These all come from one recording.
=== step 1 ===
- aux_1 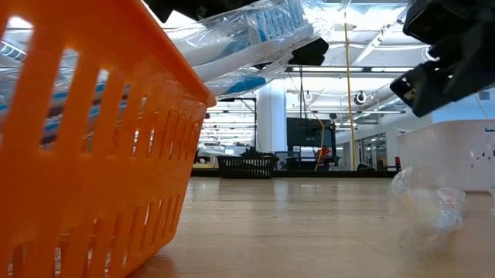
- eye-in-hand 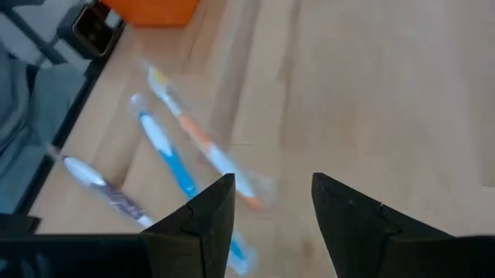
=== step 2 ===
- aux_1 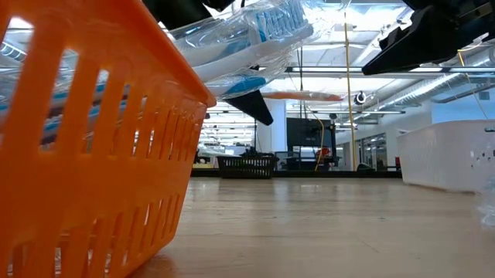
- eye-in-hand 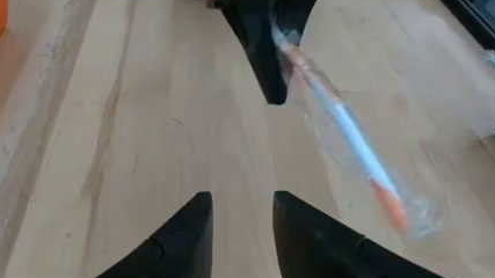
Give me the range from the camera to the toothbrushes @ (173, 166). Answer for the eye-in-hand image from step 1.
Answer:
22.1 cm.
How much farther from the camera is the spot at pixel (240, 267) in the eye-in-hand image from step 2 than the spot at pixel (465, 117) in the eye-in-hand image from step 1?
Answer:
6.2 cm.
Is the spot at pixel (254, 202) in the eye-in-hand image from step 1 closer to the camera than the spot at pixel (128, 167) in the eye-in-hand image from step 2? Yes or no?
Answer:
Yes.
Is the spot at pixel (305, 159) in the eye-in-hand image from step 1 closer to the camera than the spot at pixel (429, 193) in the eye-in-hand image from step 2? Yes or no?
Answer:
Yes.
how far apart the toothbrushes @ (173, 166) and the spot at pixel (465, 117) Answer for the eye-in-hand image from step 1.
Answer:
24.2 cm.
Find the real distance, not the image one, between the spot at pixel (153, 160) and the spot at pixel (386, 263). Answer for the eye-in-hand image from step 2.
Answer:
25.0 cm.
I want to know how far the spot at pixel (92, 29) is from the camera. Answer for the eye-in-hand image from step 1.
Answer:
28.7 cm.
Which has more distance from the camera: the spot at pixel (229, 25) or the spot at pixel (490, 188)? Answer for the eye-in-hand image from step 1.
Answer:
The spot at pixel (229, 25).
